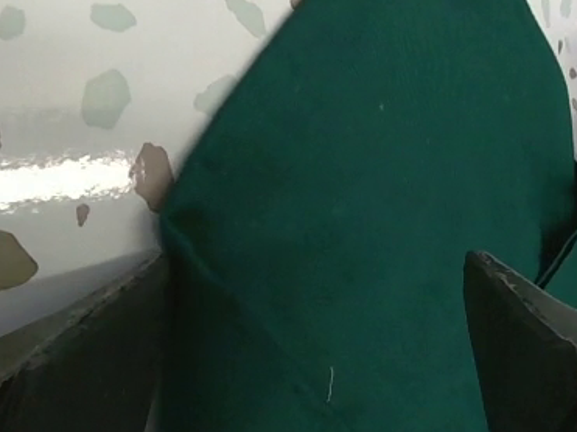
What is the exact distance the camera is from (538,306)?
10.5 centimetres

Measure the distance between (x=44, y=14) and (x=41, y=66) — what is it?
0.011 m

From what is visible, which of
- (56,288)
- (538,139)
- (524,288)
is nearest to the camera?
(524,288)

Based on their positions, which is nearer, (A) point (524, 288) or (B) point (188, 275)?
(A) point (524, 288)

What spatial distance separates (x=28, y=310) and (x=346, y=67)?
0.122 m

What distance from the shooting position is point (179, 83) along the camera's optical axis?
160 mm

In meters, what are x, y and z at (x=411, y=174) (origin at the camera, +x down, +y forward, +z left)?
(-0.016, 0.230, -0.047)

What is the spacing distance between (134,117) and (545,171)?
0.774ft

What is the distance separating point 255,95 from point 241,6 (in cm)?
2.6

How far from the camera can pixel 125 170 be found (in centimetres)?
15.0

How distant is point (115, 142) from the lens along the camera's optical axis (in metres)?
0.148

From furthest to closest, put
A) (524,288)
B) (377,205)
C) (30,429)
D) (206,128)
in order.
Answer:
1. (377,205)
2. (206,128)
3. (524,288)
4. (30,429)

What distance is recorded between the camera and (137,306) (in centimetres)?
13.0

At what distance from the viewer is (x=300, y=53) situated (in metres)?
0.188

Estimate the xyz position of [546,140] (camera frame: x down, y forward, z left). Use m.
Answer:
(-0.040, 0.310, -0.138)

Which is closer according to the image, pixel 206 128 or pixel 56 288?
pixel 56 288

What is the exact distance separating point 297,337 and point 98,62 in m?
0.097

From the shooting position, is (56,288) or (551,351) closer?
(551,351)

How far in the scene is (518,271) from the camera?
0.971 ft

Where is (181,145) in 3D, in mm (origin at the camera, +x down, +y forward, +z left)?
(-19, 161, 28)

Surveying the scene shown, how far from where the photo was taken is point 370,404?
21.3 cm

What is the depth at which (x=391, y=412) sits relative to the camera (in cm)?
22.2

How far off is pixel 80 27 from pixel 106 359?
76mm
